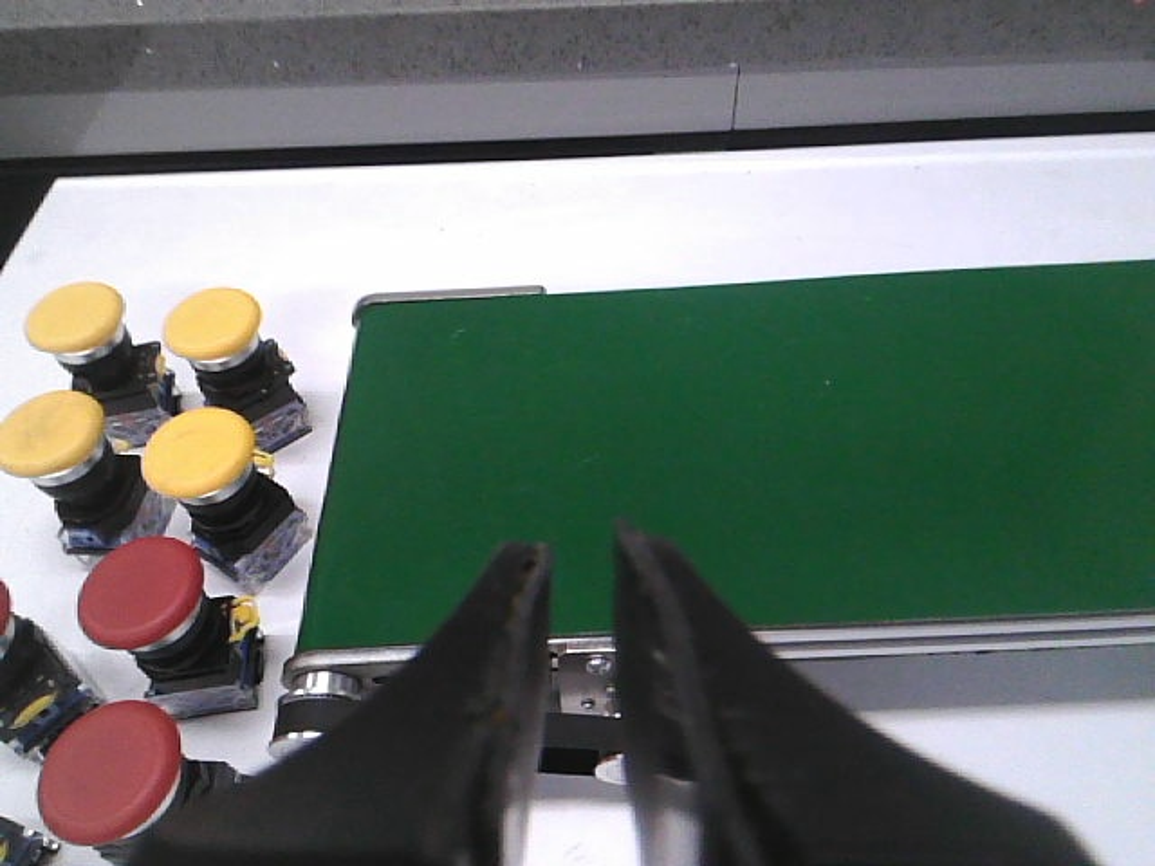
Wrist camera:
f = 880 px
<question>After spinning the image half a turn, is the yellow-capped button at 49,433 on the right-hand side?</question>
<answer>Yes.</answer>
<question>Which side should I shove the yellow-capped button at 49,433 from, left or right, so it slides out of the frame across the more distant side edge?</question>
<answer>Left.</answer>
